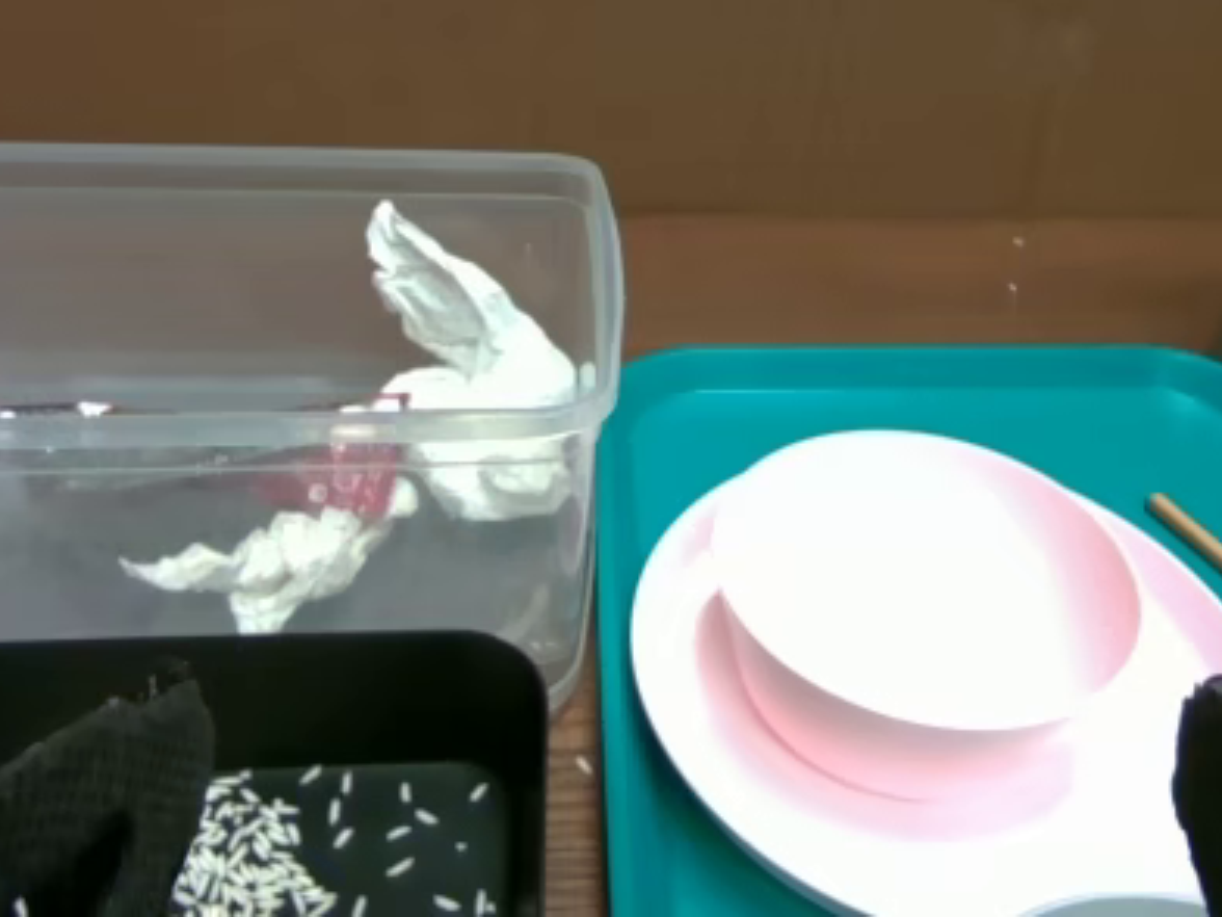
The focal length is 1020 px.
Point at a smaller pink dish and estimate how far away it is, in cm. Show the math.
Pixel: (933, 600)
Edges: (767, 457), (1047, 737)
Apparent size = √((1047 - 767)² + (737 - 457)²) = 396 px
True size ≈ 11.4 cm
Depth = focal length × true size / apparent size = 1020 × 11.4 / 396 = 29.4 cm
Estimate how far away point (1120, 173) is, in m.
0.647
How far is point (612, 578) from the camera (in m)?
0.328
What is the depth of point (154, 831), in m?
0.086
